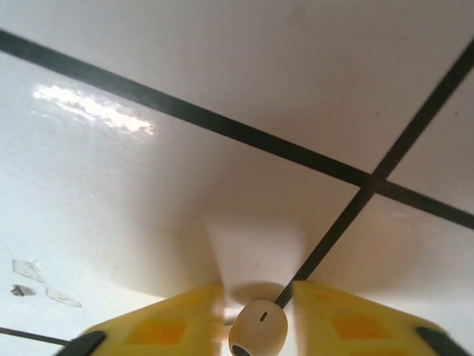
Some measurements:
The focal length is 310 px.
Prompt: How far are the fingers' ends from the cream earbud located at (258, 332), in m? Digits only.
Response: 0.01

